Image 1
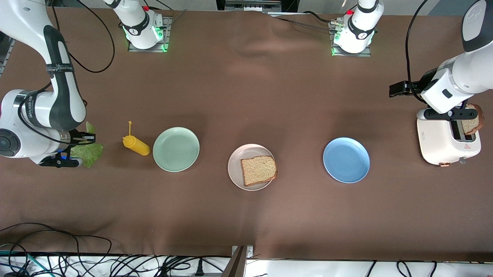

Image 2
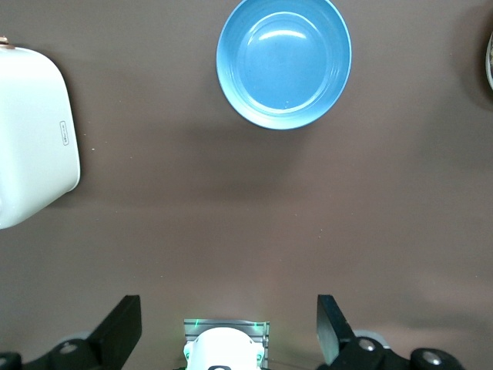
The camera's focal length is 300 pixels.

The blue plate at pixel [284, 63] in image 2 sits 0.455 m from the camera.
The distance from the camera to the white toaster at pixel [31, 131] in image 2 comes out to 0.390 m.
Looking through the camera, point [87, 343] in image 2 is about 0.111 m away.
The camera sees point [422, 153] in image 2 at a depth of 0.517 m.
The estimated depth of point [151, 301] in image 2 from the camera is 0.655 m.
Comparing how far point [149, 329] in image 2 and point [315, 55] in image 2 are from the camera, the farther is point [149, 329] in image 2.
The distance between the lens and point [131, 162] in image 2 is 0.525 m.
